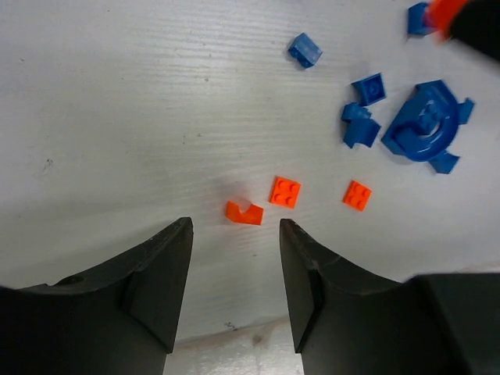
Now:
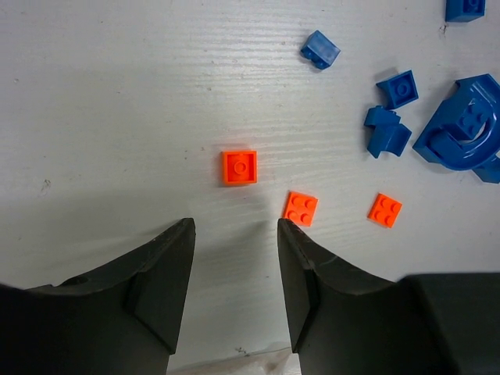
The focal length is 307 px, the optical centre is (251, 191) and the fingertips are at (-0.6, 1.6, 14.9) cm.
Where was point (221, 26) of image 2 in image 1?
[219, 23]
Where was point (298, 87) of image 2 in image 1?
[286, 82]
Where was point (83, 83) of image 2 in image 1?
[89, 69]
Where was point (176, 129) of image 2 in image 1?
[176, 115]
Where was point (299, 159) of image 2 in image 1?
[285, 148]
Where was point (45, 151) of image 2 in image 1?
[49, 132]
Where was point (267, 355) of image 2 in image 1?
[254, 328]
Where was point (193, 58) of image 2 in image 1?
[192, 51]
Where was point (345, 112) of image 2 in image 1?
[325, 107]
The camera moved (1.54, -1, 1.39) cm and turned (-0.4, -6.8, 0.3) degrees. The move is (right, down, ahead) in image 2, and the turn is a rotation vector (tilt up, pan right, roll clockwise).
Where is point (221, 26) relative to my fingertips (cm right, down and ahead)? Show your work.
Match in image 1: (219, 23)
Lens distortion: small
Corrected for the turn = (219, 23) rotated by (0.4, 6.8, -0.3) degrees = (255, 21)
Parallax in x = 255 - 221 = 34 px
Pixels from centre = 255 - 251 = 4 px
Depth = (focal length × move right - pixels from centre × move ahead) / parallax = (307 × 1.54 - 4 × 1.39) / 34 = (472.78 - 5.56) / 34 = 467.22 / 34 = 13.7 cm
Right of the camera = (x - centre x) × depth / focal length = (221 - 251) × 13.7 / 307 = -1.3 cm
Down from the camera = (y - centre y) × depth / focal length = (26 - 191) × 13.7 / 307 = -7.4 cm
Offset = (right, down, depth) - fingertips = (-1.3, -7.4, 13.7) - (-0.6, 1.6, 14.9) = (-0.7, -9.0, -1.2) cm
Between the fingers? no
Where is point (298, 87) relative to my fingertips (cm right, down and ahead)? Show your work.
Match in image 1: (286, 82)
Lens distortion: small
Corrected for the turn = (286, 82) rotated by (0.4, 6.8, -0.3) degrees = (323, 77)
Parallax in x = 323 - 298 = 25 px
Pixels from centre = 323 - 251 = 72 px
Depth = (focal length × move right - pixels from centre × move ahead) / parallax = (307 × 1.54 - 72 × 1.39) / 25 = (472.78 - 100.08) / 25 = 372.7 / 25 = 14.9 cm
Right of the camera = (x - centre x) × depth / focal length = (298 - 251) × 14.9 / 307 = 2.3 cm
Down from the camera = (y - centre y) × depth / focal length = (87 - 191) × 14.9 / 307 = -5.0 cm
Offset = (right, down, depth) - fingertips = (2.3, -5.0, 14.9) - (-0.6, 1.6, 14.9) = (2.9, -6.6, 0.0) cm
Between the fingers? no
